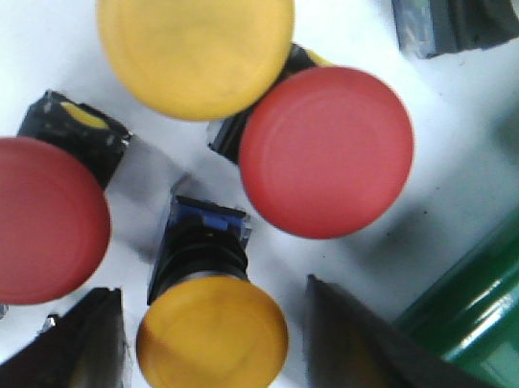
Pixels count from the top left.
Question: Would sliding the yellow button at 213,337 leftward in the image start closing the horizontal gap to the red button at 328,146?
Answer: no

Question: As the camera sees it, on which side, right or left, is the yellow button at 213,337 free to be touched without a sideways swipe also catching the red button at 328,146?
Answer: left

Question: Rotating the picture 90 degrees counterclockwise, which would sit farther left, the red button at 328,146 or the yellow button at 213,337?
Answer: the red button

